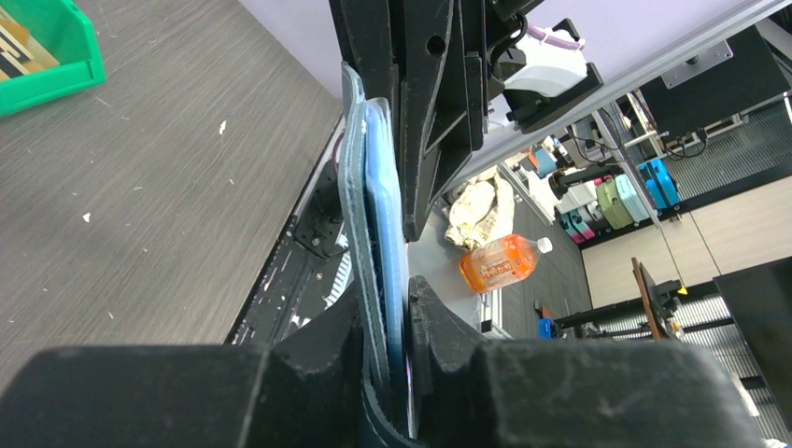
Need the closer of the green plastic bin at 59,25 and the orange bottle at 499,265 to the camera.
green plastic bin

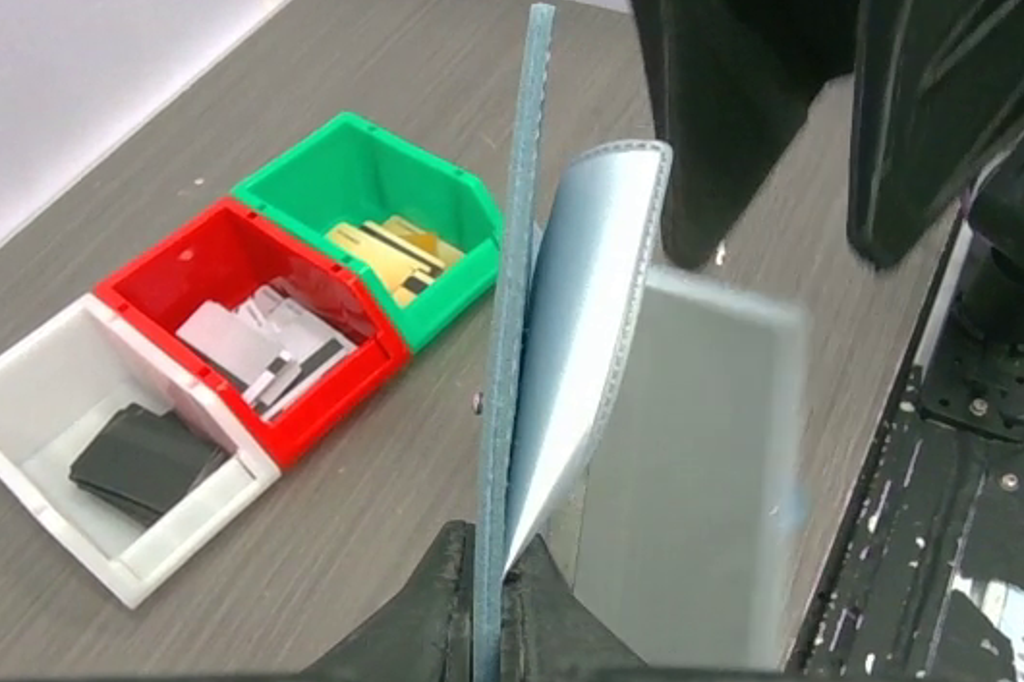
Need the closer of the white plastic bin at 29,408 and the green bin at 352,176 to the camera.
white plastic bin

